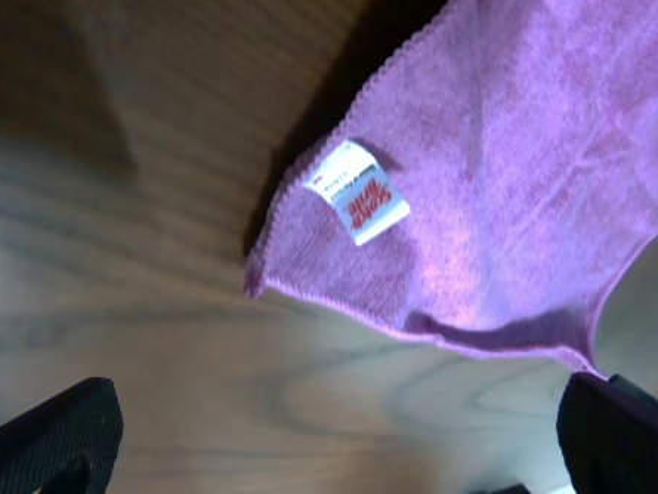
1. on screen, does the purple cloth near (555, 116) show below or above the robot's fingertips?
above
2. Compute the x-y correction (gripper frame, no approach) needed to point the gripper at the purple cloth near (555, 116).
0.09 m to the right / 0.03 m up
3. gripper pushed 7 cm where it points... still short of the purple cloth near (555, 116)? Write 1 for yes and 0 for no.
1
